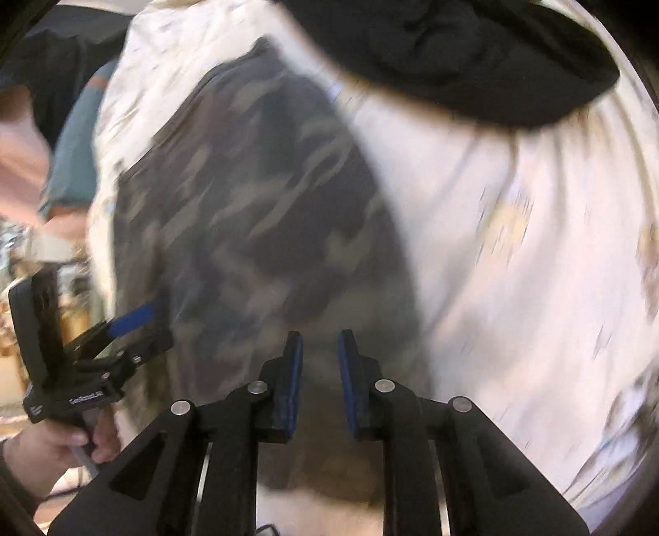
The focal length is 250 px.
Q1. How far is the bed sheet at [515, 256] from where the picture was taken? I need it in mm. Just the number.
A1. 120

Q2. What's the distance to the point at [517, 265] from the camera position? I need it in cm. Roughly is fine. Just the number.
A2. 12

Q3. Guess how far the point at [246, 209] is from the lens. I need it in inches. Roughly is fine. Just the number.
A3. 8

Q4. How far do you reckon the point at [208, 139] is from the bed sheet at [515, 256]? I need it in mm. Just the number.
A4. 309

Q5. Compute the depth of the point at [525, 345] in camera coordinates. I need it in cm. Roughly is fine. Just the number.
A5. 11

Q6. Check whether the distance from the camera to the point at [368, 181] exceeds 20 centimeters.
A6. No

